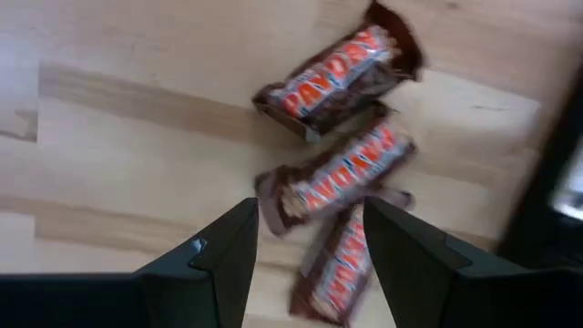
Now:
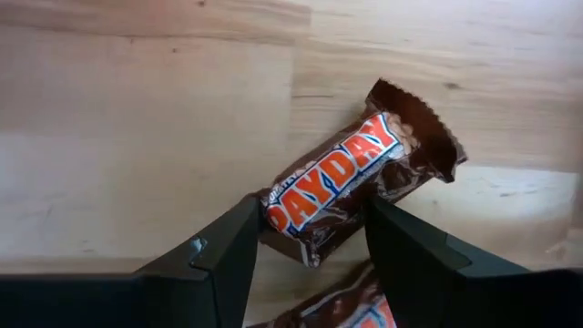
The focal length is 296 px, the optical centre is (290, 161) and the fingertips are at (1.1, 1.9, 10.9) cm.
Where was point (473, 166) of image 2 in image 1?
[454, 77]
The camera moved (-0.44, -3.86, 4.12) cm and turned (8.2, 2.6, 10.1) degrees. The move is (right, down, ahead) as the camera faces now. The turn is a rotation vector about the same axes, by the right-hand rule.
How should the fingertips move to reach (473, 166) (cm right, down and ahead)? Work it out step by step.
Match in image 1: (454, 77)
Lens distortion: small
With the camera's turn undone = (454, 77) rotated by (-8.2, -2.6, -10.1) degrees = (419, 98)
Disparity in y = 98 − 166 = -68 px
Pixels from centre = 98 − 161 = -63 px
Depth = (focal length × move down − pixels from centre × move ahead) ÷ disparity = (296 × (-3.86) − (-63) × 4.12) ÷ (-68) = (-1142.56 − (-259.56)) ÷ (-68) = -883 ÷ (-68) = 13.0 cm
Right of the camera = (x − centre x) × depth ÷ focal length = (473 − 290) × 13.0 ÷ 296 = 8.0 cm
Down from the camera = (y − centre y) × depth ÷ focal length = (166 − 161) × 13.0 ÷ 296 = 0.2 cm
From the fingertips = (right, down, depth) − fingertips = (8.0, 0.2, 13.0) − (1.1, 1.9, 10.9) = (6.9, -1.7, 2.1) cm
Between the fingers? no
